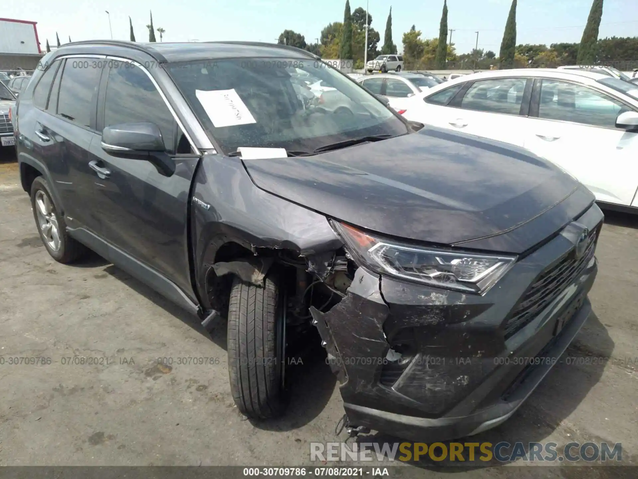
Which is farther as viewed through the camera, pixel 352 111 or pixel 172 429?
pixel 352 111

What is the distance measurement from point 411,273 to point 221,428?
133 cm

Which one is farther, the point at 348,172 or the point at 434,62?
the point at 434,62

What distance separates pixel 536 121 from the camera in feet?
17.3

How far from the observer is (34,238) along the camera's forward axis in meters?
4.98

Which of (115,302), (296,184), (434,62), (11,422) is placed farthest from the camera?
(434,62)

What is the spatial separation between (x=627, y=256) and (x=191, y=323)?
3.86 meters

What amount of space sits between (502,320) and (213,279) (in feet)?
4.68

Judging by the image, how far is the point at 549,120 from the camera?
17.1 ft

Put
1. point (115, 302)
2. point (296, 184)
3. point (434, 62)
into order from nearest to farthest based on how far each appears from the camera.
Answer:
point (296, 184)
point (115, 302)
point (434, 62)

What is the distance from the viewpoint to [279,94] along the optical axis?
2863 mm

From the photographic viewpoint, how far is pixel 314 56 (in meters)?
3.70

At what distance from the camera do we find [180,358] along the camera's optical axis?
2.96 meters

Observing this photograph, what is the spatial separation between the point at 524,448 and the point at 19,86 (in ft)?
29.6

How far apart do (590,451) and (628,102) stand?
13.0ft

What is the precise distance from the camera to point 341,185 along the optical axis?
2.04m

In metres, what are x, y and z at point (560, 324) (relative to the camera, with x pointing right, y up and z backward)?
(1.11, -0.39, -2.17)

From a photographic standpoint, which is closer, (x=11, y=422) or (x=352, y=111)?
(x=11, y=422)

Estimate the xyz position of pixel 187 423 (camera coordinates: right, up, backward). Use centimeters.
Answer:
(-67, -94, -242)

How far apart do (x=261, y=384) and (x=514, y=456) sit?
1.21m

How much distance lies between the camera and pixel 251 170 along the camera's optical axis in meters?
2.20

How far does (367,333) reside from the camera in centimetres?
177

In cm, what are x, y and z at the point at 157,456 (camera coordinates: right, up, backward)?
(-75, -101, -221)
